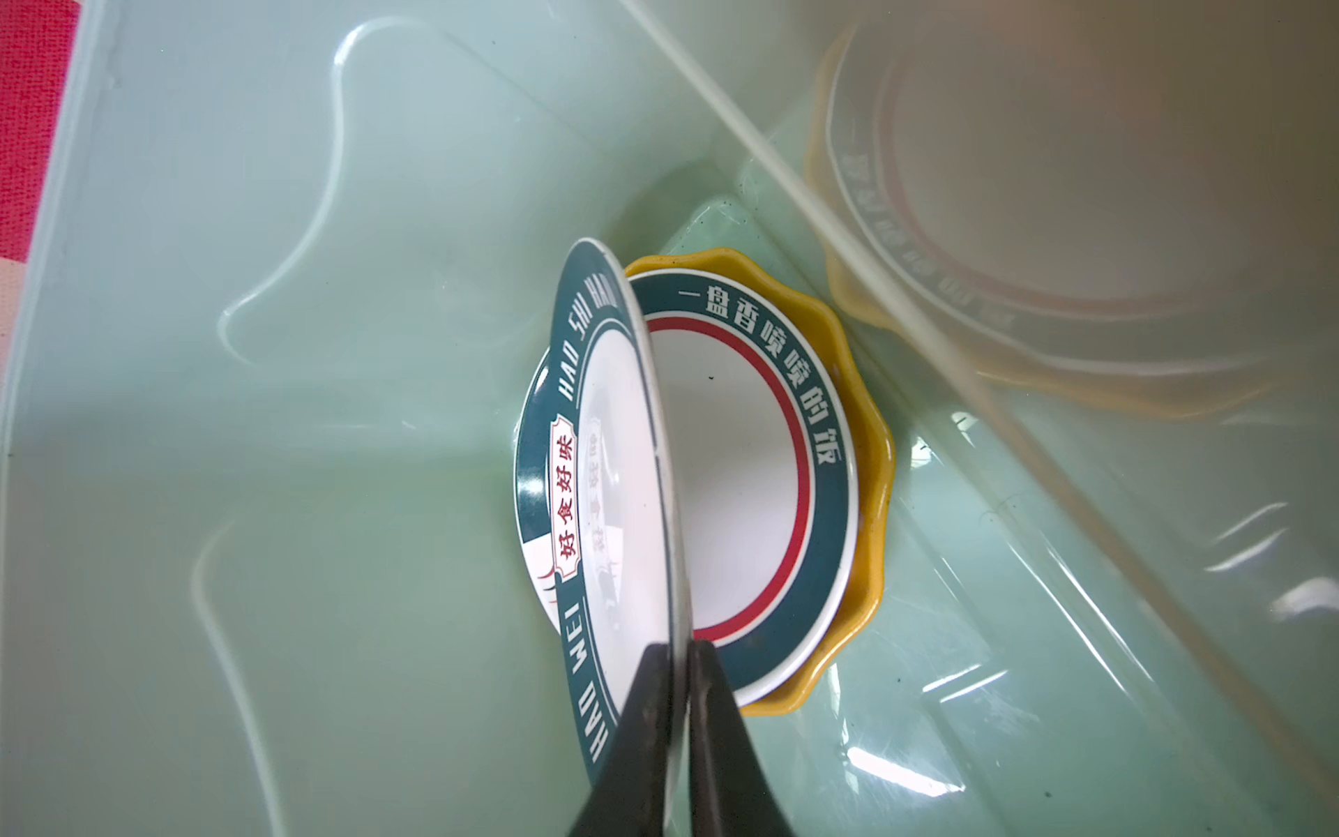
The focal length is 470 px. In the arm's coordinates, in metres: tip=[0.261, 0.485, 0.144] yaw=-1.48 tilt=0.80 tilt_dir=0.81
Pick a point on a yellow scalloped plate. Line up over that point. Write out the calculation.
Yellow scalloped plate: at (865, 508)
Going straight down, the gripper lands at: (812, 568)
Offset right in the image ≈ 0.019 m
Offset up in the image ≈ 0.021 m
Image right, in the arm's axes = (cos(yaw), sin(yaw)) = (cos(-1.48), sin(-1.48)) = (0.091, -0.996)
Image up, in the arm's axes = (-sin(yaw), cos(yaw)) = (0.996, 0.091)
Move = offset right · image right + offset up · image up = 0.019 · (0.091, -0.996) + 0.021 · (0.996, 0.091) = (0.023, -0.017) m
Goal = tip + move = (0.261, 0.485) + (0.023, -0.017) = (0.284, 0.468) m
Length of the move = √(0.023² + (-0.017)²) = 0.029 m
Lined up already (within 0.02 m)? 0.029 ≥ 0.02, so no
